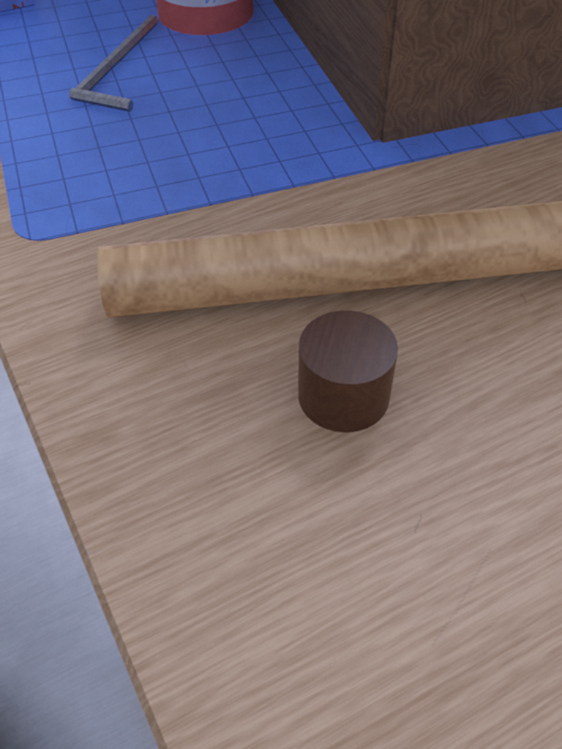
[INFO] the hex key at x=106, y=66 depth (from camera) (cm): 37.7
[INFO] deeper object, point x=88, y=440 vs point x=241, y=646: point x=88, y=440
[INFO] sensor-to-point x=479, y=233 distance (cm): 26.3
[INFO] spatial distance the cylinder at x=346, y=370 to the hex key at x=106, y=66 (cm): 24.2
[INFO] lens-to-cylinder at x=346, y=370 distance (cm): 22.3
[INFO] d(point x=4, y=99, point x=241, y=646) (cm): 29.5
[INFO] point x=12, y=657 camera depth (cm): 108.8
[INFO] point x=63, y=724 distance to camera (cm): 103.0
